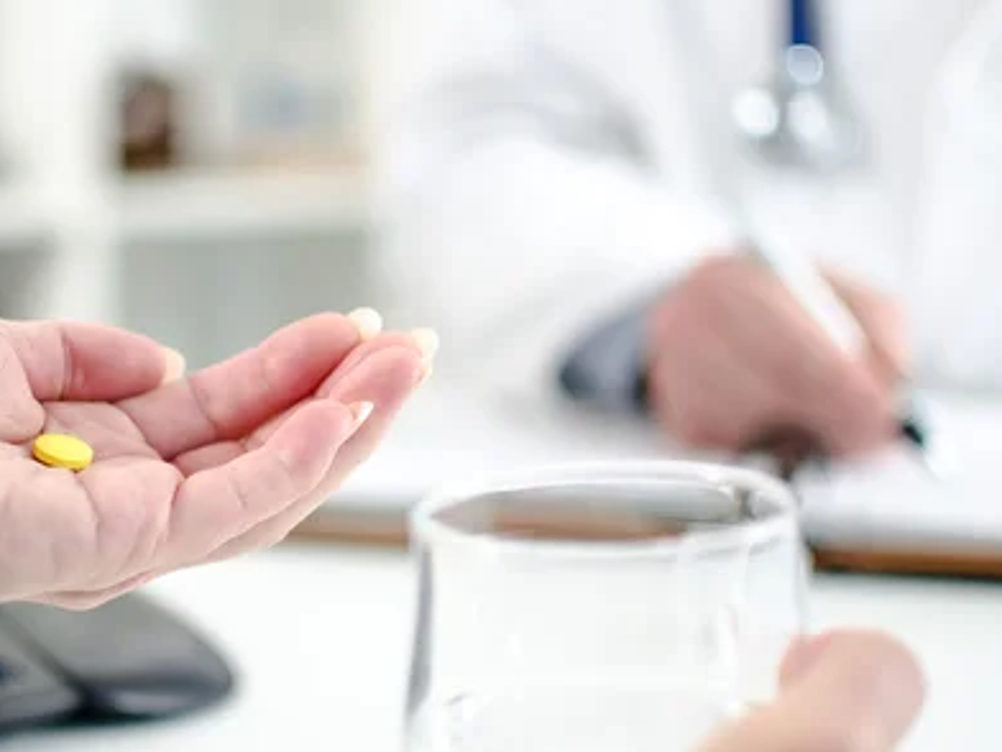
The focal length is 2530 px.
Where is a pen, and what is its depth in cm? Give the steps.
Location: (834, 321)
Edges: (765, 236), (934, 471)
Size in the image = sqrt((934 - 765)^2 + (471 - 236)^2) = 289 px
Physical size: about 10.9 cm
Depth = focal length * physical size / size in the image = 2530 * 10.9 / 289 = 95.4 cm
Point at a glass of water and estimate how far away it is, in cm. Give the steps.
Location: (594, 627)
Edges: (405, 750), (793, 510)
Size in the image = sqrt((793 - 405)^2 + (750 - 510)^2) = 456 px
Physical size: about 8.6 cm
Depth = focal length * physical size / size in the image = 2530 * 8.6 / 456 = 47.7 cm
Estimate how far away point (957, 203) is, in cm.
113.2
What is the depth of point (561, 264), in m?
1.128
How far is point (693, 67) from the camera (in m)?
1.281
